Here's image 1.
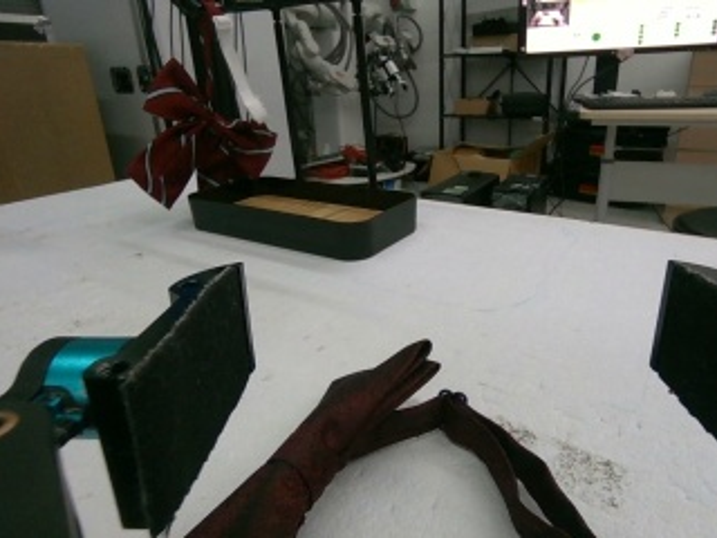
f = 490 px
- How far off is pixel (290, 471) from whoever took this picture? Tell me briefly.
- 14.3cm or so.
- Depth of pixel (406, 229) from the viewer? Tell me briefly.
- Roughly 40.2cm from the viewpoint.
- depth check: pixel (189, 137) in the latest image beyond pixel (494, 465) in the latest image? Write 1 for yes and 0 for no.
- 1
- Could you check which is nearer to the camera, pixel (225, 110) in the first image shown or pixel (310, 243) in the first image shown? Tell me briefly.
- Pixel (310, 243) in the first image shown is nearer.
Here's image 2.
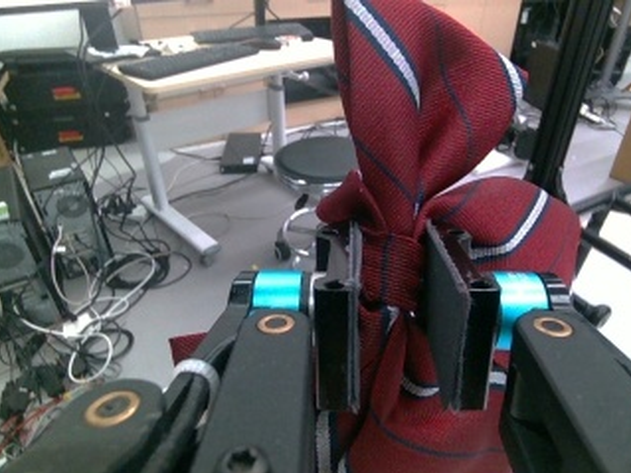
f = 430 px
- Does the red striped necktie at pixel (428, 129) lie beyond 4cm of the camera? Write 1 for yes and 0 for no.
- 1
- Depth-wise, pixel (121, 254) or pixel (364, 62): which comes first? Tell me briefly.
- Pixel (364, 62) sits closer.
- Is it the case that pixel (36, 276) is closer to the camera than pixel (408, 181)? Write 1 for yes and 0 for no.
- 0
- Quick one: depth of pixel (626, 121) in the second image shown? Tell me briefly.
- Looks like 282.2cm.
